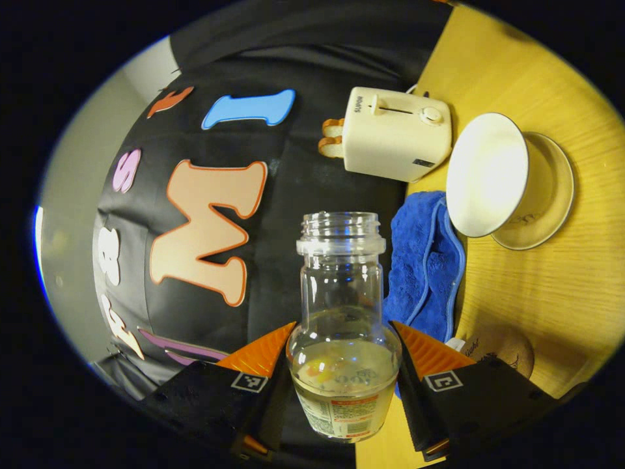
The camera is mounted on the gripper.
**Question:** How much extra distance from the camera does pixel (305,156) have compared with pixel (424,299)?
A: 27.9 centimeters
B: 5.8 centimeters
C: 12.7 centimeters
D: 61.2 centimeters
**Answer:** A: 27.9 centimeters

**Question:** Depth estimate for pixel (198,232), please.
A: 47.3 centimeters
B: 72.3 centimeters
**Answer:** A: 47.3 centimeters

**Question:** Not the pixel distance, the real one: how far is pixel (253,236) from pixel (305,156)?
A: 173.8 centimeters
B: 47.4 centimeters
C: 24.8 centimeters
D: 90.8 centimeters
**Answer:** C: 24.8 centimeters

**Question:** Please verify whether the lens is less than 10 centimeters from pixel (319,320).
A: No
B: Yes
**Answer:** B: Yes

**Question:** How far from the camera would you say pixel (379,197) is?
A: 160.9 centimeters
B: 302.9 centimeters
C: 45.4 centimeters
D: 85.5 centimeters
**Answer:** C: 45.4 centimeters

**Question:** From this vantage point, how far off is pixel (240,230)?
A: 46.5 centimeters
B: 23.3 centimeters
**Answer:** A: 46.5 centimeters

**Question:** Give the depth of pixel (253,236) relative to the camera.
A: 26.7 centimeters
B: 47.0 centimeters
**Answer:** B: 47.0 centimeters

